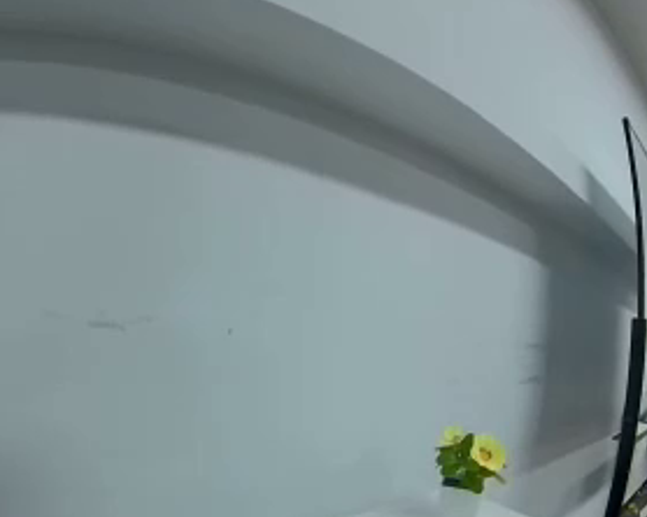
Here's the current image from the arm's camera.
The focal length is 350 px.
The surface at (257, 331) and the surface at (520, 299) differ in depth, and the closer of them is the surface at (257, 331).
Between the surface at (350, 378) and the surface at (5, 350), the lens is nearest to the surface at (5, 350).
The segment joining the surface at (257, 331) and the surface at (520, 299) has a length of 81.4 cm.
